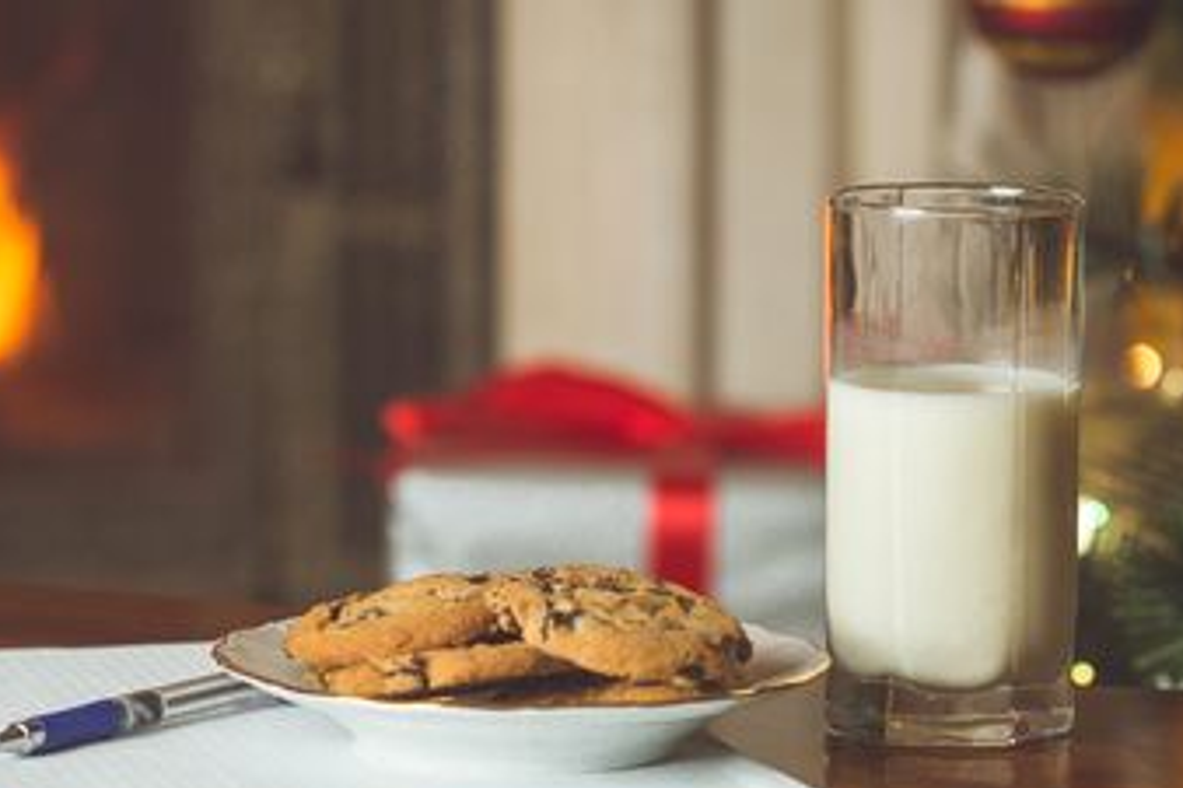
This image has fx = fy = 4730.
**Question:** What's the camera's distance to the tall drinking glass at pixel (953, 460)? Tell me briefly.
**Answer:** Looks like 1.26 metres.

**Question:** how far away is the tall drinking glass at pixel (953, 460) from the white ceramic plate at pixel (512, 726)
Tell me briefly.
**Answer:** Estimated: 0.15 metres.

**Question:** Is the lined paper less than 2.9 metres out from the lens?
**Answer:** yep

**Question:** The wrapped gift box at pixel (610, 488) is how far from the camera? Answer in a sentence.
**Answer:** It's 2.02 metres away.

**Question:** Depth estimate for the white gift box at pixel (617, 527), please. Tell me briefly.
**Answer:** 2.02 metres, roughly.

